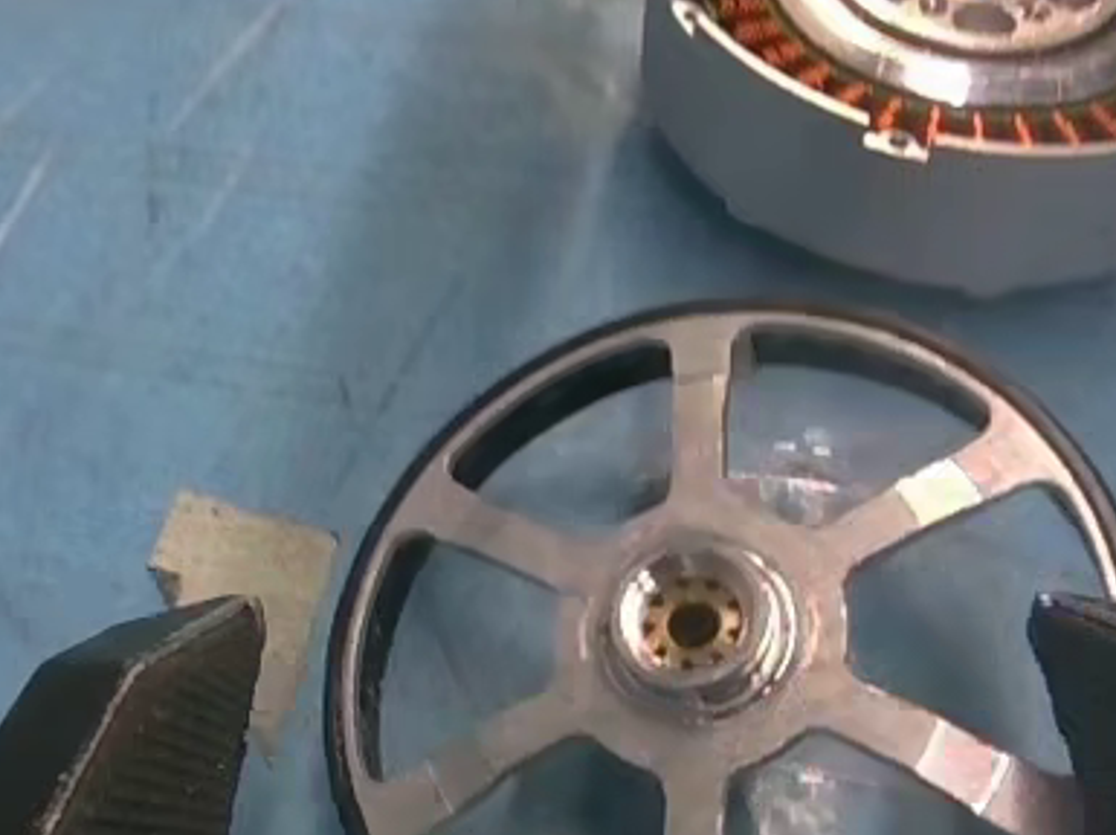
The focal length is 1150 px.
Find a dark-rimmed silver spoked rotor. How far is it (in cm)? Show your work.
Location: (697, 621)
Edge pixels: (338, 623), (983, 739)
Size in pixels = sqrt((983 - 338)**2 + (739 - 623)**2) = 655 px
Real size ~ 6.7 cm
Depth = focal length * real size / size in pixels = 1150 * 6.7 / 655 = 11.8 cm
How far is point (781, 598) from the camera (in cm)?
11.1
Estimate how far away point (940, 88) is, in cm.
14.9
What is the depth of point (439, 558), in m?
0.147
